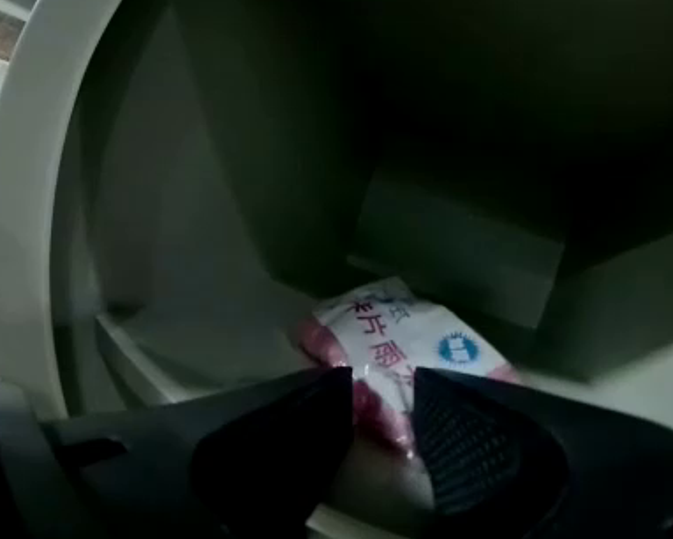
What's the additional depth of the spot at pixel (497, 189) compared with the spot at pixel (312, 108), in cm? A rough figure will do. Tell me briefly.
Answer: My estimate is 12 centimetres.
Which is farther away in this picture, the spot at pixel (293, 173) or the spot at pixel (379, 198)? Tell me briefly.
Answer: The spot at pixel (379, 198), it's more distant.
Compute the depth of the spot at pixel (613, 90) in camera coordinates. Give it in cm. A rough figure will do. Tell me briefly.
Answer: 9 centimetres from the camera.
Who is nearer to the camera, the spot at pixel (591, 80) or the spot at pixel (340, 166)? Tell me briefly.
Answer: The spot at pixel (591, 80), it seems.
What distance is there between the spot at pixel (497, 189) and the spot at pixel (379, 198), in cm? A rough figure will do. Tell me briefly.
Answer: They're about 18 centimetres apart.
